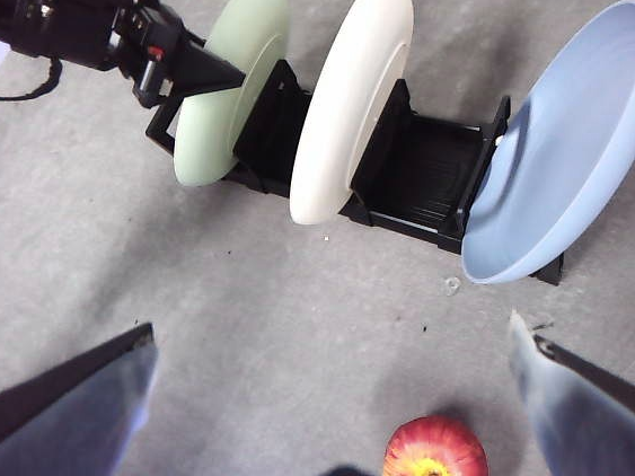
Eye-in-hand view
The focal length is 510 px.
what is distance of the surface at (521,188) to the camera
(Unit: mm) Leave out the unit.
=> 396
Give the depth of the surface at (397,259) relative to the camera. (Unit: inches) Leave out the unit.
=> 17.7
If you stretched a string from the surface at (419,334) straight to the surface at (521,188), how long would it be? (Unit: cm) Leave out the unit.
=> 14.3
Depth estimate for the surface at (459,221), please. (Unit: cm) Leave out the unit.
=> 38.9
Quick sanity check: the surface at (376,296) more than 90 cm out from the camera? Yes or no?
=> No
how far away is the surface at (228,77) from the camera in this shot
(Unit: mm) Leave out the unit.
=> 382
